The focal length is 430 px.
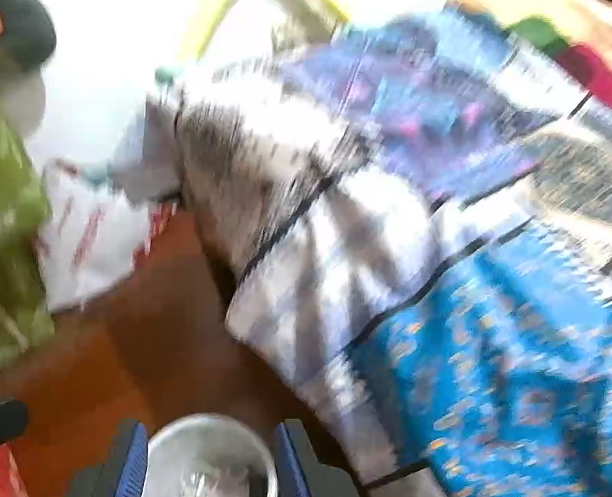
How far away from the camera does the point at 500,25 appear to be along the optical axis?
25.53 inches

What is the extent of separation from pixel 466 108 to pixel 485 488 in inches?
13.93

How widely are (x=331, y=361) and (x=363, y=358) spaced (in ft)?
0.10

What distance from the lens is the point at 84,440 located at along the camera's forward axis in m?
0.66

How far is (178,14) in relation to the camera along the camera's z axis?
0.96 metres

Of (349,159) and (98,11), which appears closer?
(349,159)

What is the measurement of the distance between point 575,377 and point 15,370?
97.7 centimetres

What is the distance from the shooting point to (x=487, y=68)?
2.148ft

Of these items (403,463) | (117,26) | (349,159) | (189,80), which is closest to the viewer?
(403,463)

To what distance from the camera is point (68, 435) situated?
666mm

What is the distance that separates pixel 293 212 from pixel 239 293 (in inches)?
3.63

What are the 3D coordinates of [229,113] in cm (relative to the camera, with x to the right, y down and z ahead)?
(-6.9, -13.5, 40.9)

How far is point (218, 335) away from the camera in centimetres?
81.4

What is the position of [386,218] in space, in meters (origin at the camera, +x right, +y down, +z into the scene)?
(0.063, -0.024, 0.333)

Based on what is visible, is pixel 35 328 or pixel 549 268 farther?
pixel 35 328

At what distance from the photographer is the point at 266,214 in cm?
35.9

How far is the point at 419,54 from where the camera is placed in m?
0.55

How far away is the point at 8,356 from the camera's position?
2.403 ft

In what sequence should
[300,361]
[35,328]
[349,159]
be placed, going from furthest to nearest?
[35,328]
[300,361]
[349,159]

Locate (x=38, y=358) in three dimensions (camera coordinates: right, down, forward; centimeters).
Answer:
(-57.0, 22.4, 77.7)

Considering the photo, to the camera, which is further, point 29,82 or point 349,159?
point 29,82

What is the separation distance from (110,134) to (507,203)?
38.96 inches

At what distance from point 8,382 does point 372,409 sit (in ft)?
2.67
